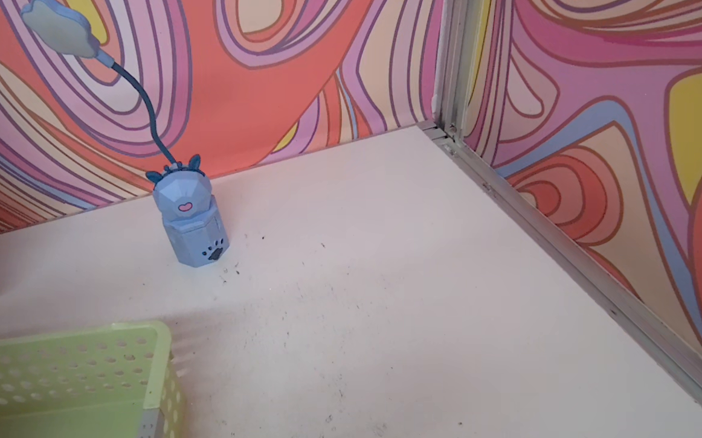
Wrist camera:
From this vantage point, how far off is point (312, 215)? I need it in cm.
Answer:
Around 50.9 cm.
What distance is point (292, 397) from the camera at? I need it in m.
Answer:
0.324 m or so.
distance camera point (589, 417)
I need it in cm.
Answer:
31.5 cm from the camera.
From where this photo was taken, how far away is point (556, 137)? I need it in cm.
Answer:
Somewhere near 50.7 cm.
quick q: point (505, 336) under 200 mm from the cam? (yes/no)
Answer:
no
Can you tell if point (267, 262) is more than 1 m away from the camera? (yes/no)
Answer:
no
